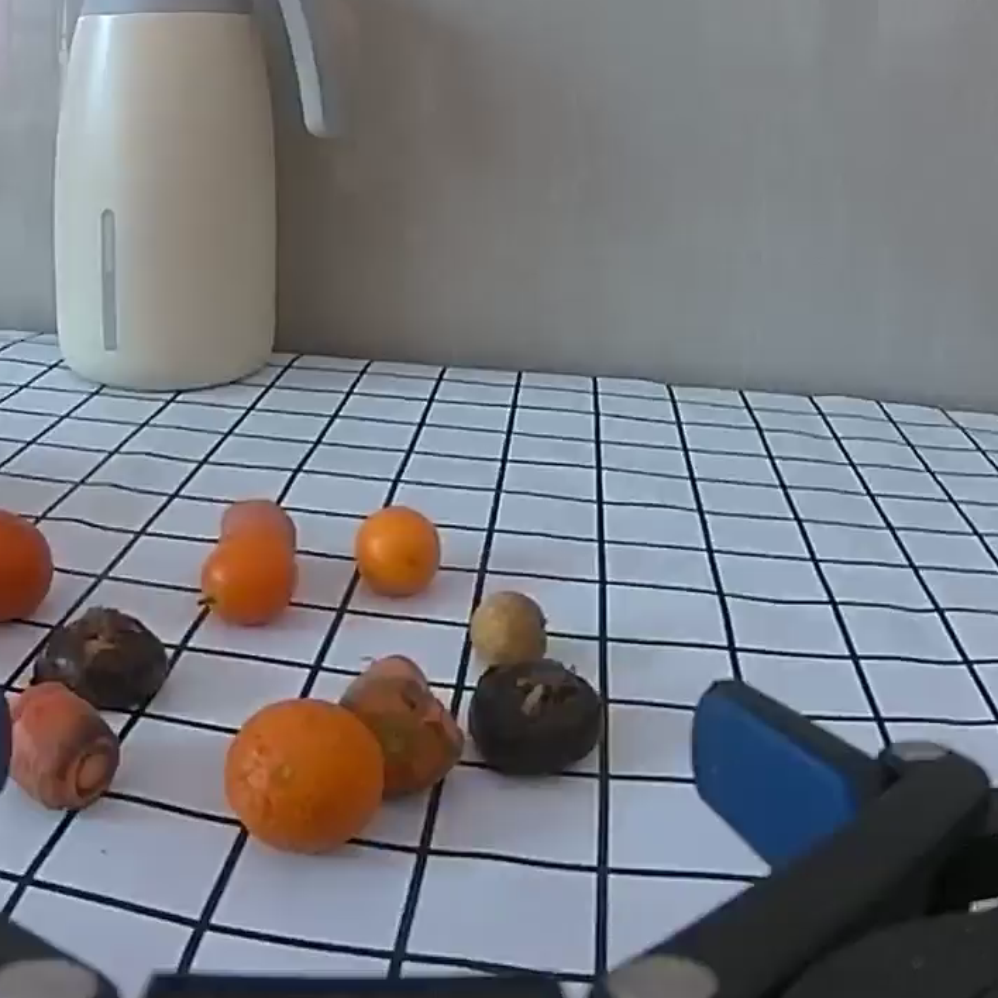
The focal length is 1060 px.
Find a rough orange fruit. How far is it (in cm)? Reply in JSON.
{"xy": [299, 761], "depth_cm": 25.1}
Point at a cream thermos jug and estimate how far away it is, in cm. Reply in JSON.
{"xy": [167, 100], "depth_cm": 55.5}
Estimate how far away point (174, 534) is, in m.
0.44
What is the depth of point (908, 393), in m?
0.64
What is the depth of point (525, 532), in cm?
45.1
